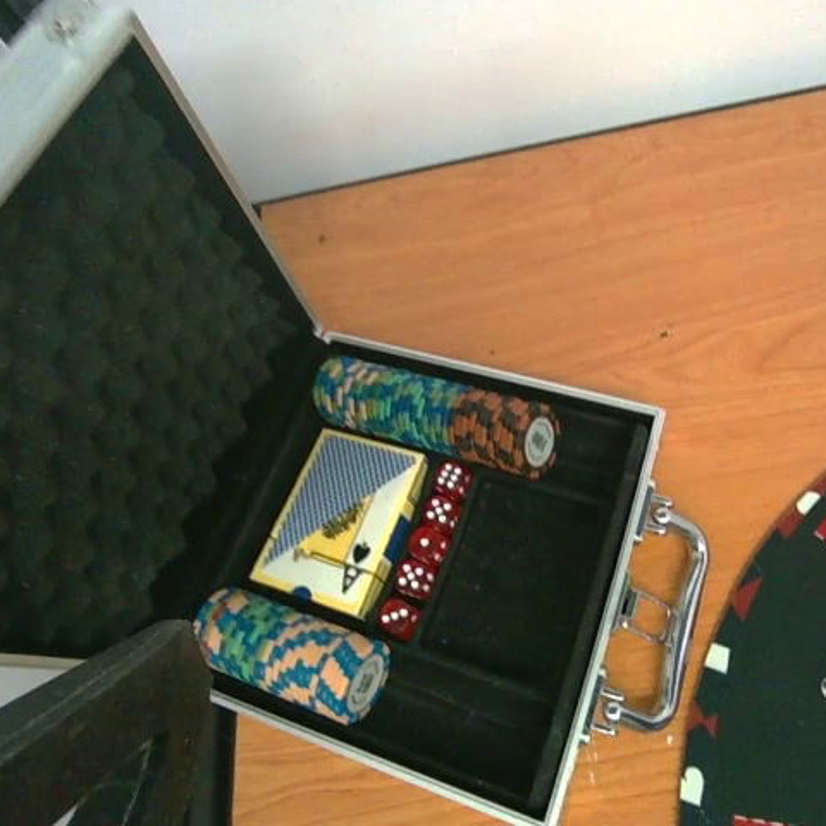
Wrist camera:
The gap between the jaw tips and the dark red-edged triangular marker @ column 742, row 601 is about 0.272 meters.
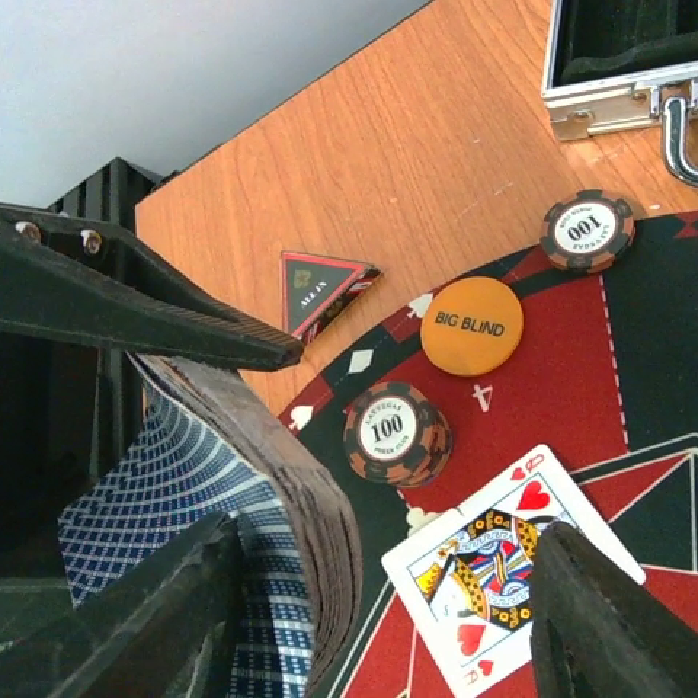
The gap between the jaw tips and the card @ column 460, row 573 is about 0.148 meters.
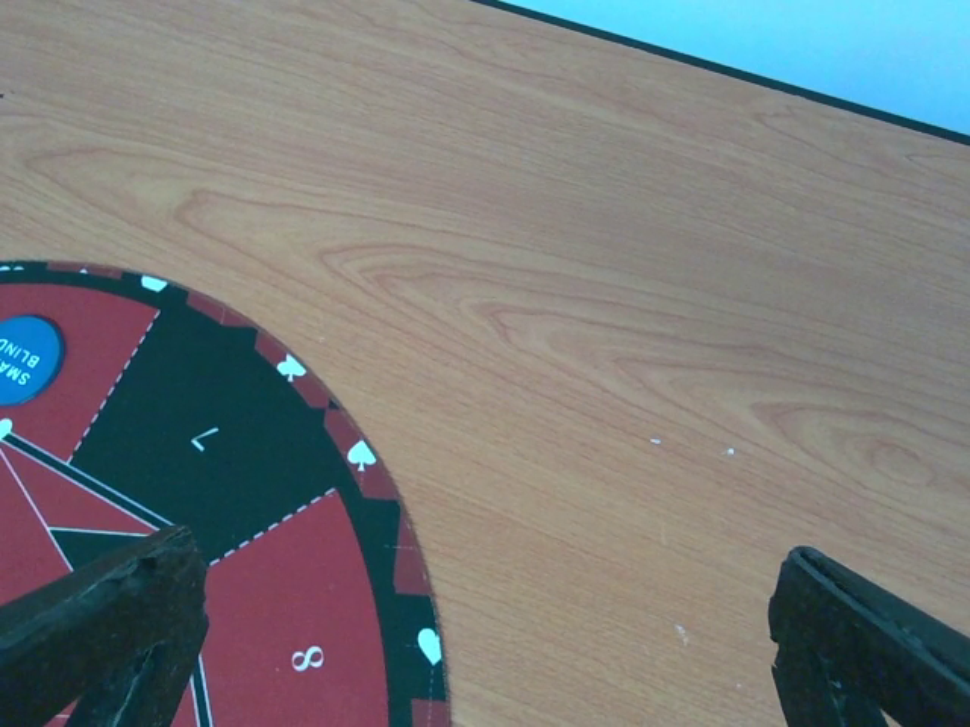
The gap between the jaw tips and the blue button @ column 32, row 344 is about 0.323 meters.
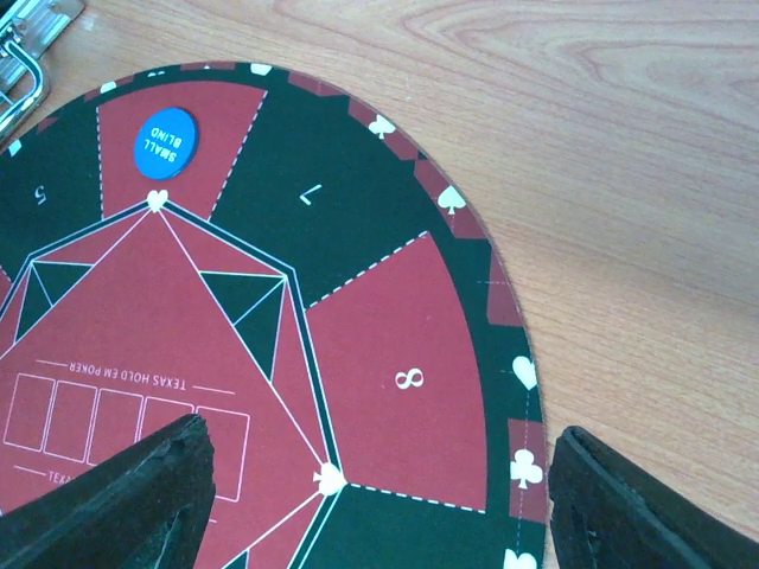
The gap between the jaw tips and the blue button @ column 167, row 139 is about 0.276 meters.
